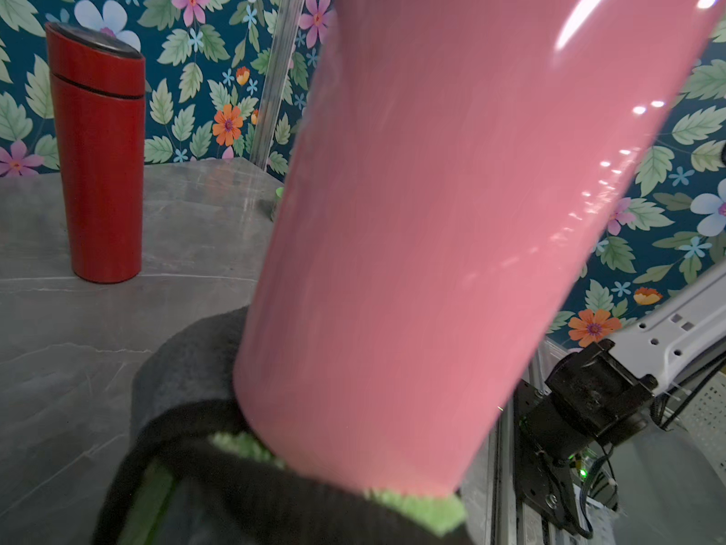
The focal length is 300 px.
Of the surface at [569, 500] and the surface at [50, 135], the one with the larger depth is the surface at [50, 135].
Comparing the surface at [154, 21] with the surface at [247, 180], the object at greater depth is the surface at [247, 180].
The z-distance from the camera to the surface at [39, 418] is 22.7cm.
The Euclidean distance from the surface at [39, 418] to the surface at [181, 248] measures 25.2cm.
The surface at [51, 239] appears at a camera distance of 35.7cm.
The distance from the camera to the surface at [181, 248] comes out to 43.7cm.
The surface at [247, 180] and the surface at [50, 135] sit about 32.3cm from each other.
